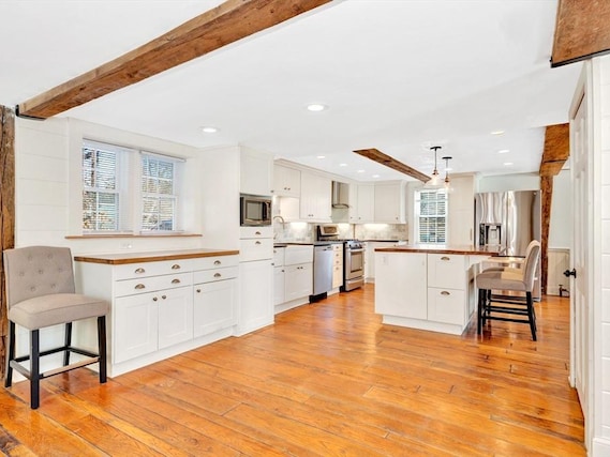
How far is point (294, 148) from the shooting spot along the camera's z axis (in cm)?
435

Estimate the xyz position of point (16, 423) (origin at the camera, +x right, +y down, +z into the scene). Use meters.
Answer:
(-1.76, 1.19, 2.19)

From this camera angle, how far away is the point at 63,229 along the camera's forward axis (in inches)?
122

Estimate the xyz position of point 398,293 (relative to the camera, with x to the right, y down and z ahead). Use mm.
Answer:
(1098, 773, 4419)

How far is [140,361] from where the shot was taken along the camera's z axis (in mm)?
3106

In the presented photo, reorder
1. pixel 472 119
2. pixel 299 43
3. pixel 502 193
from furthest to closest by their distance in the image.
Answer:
pixel 502 193 → pixel 472 119 → pixel 299 43

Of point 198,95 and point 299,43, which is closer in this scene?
point 299,43

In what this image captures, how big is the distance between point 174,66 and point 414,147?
354 cm

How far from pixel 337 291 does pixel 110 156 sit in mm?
4401

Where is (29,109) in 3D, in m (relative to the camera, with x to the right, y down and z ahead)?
(-2.06, -0.89, 2.68)

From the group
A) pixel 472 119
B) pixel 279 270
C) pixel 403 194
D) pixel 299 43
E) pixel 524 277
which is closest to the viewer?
pixel 299 43

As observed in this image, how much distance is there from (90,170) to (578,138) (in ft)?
13.0

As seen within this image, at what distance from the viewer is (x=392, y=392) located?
269 centimetres

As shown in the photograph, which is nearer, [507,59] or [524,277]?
[507,59]

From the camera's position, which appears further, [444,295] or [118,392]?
[444,295]

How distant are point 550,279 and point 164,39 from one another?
701 cm

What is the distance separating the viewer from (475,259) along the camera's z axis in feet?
14.0

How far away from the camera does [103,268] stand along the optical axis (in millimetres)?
2938

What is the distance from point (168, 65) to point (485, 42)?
5.40ft

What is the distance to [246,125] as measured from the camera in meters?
3.38

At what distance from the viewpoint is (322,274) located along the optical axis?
601 cm

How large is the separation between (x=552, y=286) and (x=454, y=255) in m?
3.52

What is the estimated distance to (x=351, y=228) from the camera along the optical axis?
858 cm
